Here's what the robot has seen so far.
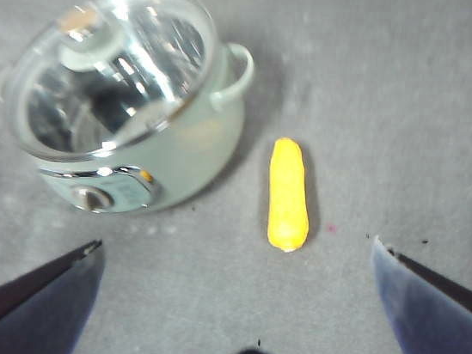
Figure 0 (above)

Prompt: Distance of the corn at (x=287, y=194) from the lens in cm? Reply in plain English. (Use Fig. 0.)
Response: About 39.5 centimeters.

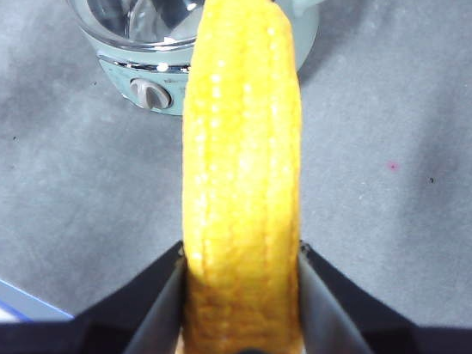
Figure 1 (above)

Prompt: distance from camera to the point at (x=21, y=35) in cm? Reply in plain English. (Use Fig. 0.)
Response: Around 72.4 centimeters.

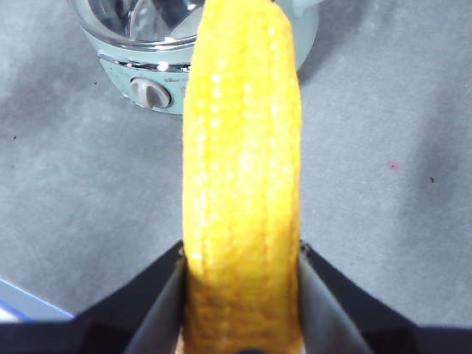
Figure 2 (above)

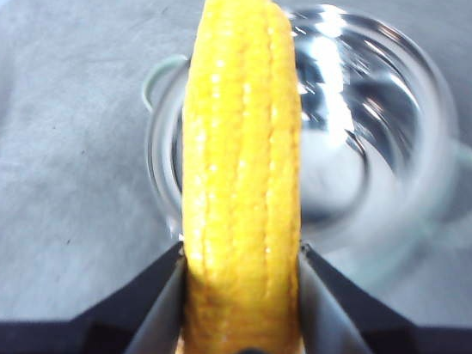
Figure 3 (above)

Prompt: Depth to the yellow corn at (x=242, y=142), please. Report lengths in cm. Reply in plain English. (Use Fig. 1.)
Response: Its depth is about 10.8 centimeters.

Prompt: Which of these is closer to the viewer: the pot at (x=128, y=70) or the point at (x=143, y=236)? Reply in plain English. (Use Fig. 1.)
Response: That would be the pot at (x=128, y=70).

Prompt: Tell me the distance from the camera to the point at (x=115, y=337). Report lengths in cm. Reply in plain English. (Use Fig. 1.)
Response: Estimated at 6.9 centimeters.

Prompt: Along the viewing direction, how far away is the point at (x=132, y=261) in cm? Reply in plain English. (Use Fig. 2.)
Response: 40.2 centimeters or so.

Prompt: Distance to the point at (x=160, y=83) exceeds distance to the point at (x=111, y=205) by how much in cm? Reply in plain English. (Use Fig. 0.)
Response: Around 10.8 centimeters, I think.

